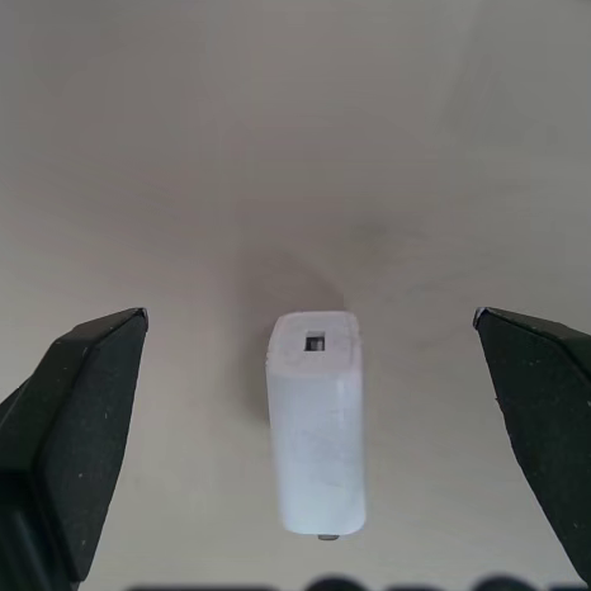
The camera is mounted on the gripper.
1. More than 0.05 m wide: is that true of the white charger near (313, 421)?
No
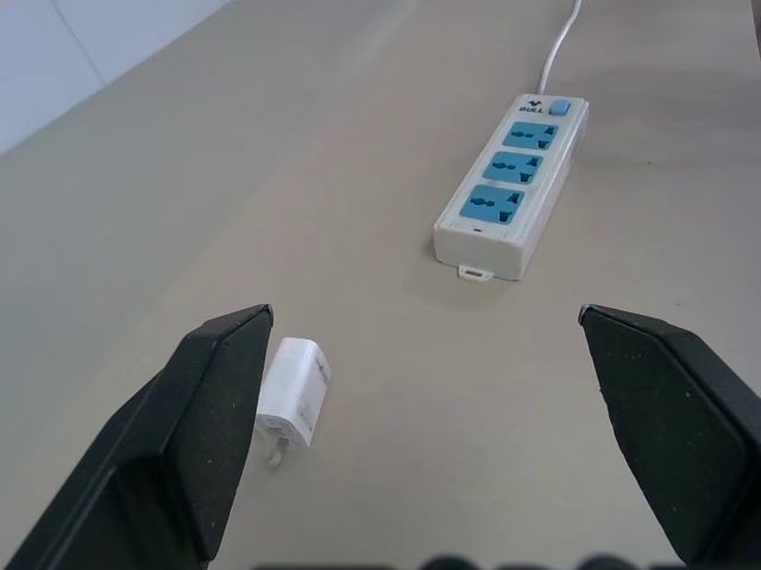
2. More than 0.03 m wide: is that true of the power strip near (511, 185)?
Yes
